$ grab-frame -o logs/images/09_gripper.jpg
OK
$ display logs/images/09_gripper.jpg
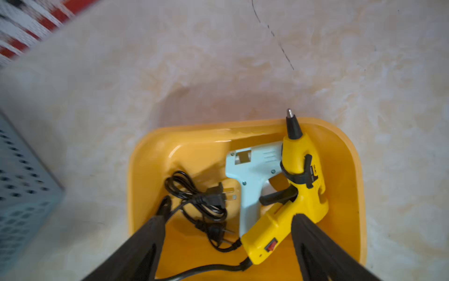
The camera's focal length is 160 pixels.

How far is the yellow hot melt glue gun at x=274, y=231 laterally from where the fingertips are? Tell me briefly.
2.0 in to the right, approximately.

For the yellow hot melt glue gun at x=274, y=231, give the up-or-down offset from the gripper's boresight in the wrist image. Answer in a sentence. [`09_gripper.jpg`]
That's 2.7 in down, gripper frame.

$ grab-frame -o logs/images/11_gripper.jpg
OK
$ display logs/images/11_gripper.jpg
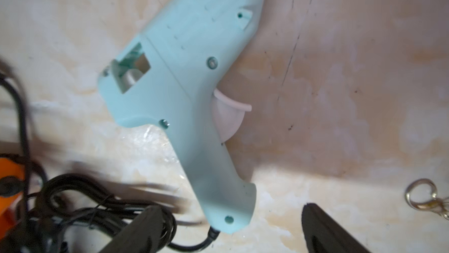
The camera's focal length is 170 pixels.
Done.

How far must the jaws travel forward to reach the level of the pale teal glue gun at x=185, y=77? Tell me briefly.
Close to 0.7 in.

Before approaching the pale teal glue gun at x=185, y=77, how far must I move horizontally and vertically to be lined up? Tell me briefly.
0.8 in to the left and 2.7 in up, roughly.

